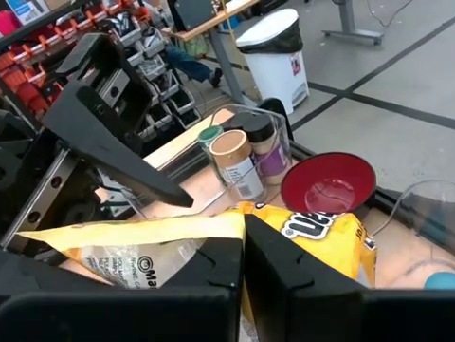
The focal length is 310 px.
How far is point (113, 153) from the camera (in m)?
0.135
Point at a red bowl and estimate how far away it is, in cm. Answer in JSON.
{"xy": [329, 183], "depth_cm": 41.3}
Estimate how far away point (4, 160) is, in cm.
14.5
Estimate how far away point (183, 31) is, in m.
2.050
